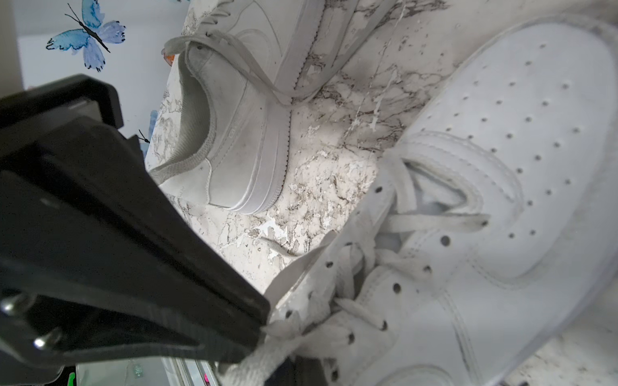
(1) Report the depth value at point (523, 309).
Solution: about 0.109 m
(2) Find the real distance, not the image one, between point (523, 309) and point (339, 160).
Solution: about 0.154 m
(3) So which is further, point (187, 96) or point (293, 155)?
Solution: point (293, 155)
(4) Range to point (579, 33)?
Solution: about 0.111 m
